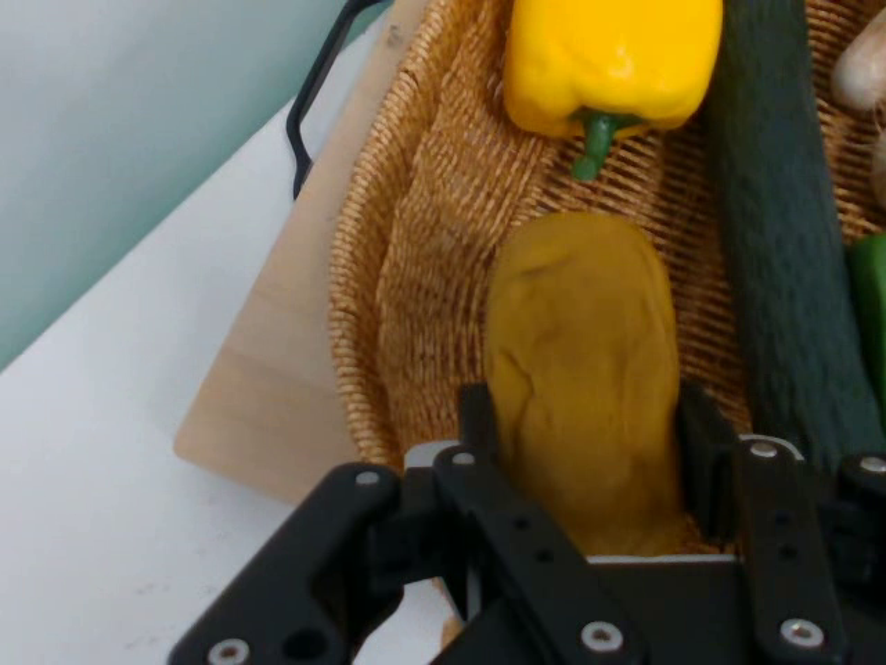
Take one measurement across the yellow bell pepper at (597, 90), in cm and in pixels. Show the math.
Physical size ≈ 6.9 cm
Edge pixels: (504, 90), (706, 90)
Size in the image = 706 - 504 = 202 px
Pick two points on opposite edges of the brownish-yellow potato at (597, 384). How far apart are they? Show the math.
Physical size ≈ 4.0 cm
Edge pixels: (491, 395), (679, 376)
Size in the image = √((679 - 491)² + (395 - 376)²) = 189 px
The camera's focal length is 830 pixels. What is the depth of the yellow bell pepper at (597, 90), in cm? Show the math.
Depth = focal length × physical size / size in the image = 830 × 6.9 / 202 = 28.4 cm
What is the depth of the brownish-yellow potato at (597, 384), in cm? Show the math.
Depth = focal length × physical size / size in the image = 830 × 4.0 / 189 = 17.6 cm
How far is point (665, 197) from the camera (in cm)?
33.2
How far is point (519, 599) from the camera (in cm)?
10.3
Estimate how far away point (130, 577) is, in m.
0.32
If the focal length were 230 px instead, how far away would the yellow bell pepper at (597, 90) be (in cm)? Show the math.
Depth = focal length × physical size / size in the image = 230 × 6.9 / 202 = 7.9 cm
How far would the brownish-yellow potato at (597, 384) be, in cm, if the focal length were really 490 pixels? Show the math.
Depth = focal length × physical size / size in the image = 490 × 4.0 / 189 = 10.4 cm
